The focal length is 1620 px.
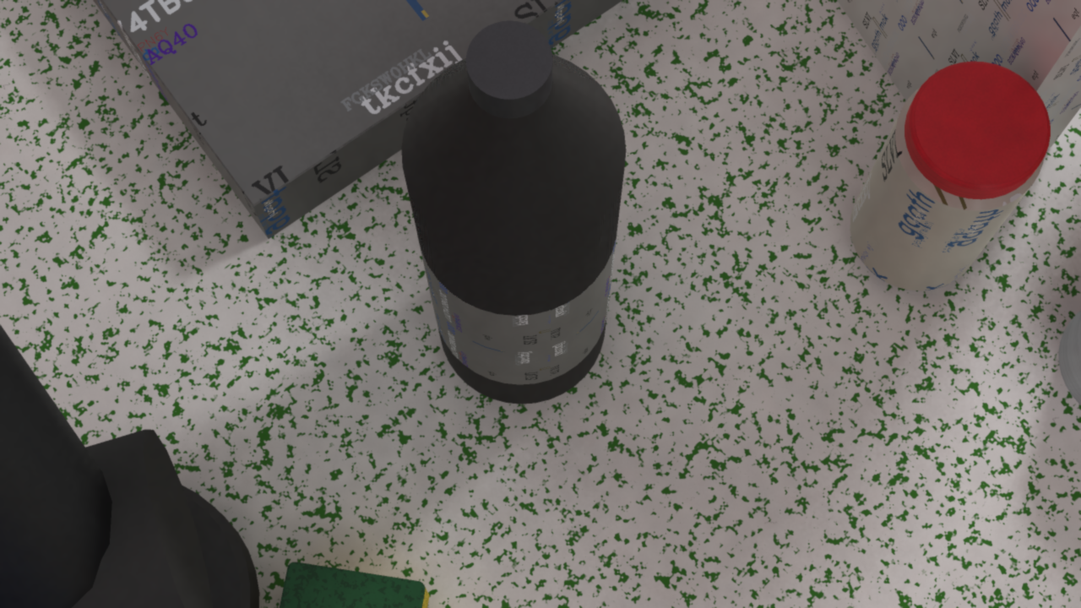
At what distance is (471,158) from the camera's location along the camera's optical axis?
592 mm

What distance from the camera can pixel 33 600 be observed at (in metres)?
0.624

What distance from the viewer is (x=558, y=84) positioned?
1.928ft

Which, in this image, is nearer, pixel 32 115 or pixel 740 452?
pixel 740 452

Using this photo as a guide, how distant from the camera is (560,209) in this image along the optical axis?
60.9 cm

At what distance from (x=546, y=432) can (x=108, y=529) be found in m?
0.263

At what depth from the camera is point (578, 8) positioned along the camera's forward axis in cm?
88.2

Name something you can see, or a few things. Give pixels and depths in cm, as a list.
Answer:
- bottle (516, 212): 60.5 cm

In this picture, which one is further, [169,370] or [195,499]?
[169,370]

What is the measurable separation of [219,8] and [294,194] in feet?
0.358

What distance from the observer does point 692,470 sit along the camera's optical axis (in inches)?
32.69

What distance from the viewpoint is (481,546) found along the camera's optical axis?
81.9cm

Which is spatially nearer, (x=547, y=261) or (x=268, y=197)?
(x=547, y=261)

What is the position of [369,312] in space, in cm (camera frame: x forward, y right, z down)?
(85.7, -9.1, 0.5)

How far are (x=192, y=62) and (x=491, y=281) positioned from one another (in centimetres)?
27.9

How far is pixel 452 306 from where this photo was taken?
2.355ft

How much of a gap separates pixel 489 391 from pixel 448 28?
0.193 meters

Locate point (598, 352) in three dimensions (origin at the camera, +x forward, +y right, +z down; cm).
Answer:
(84.1, 3.0, 2.5)
